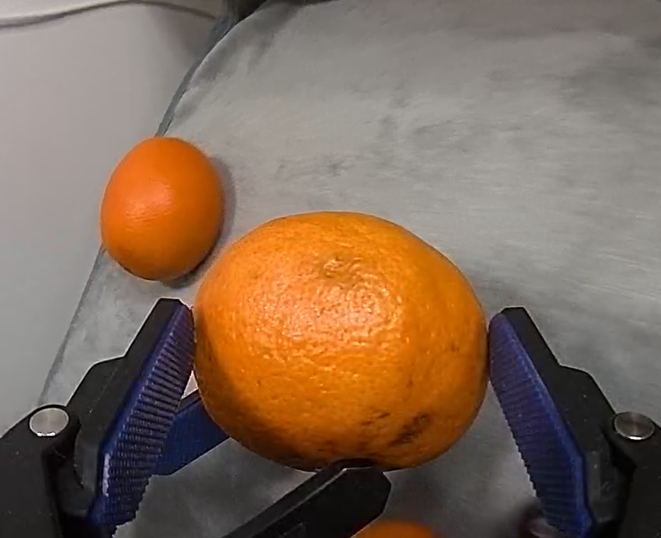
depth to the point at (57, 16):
28.4 centimetres
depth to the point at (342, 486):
10.4 centimetres
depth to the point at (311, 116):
26.8 centimetres
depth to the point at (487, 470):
16.9 centimetres
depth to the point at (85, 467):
7.0 centimetres
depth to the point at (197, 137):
32.3 centimetres
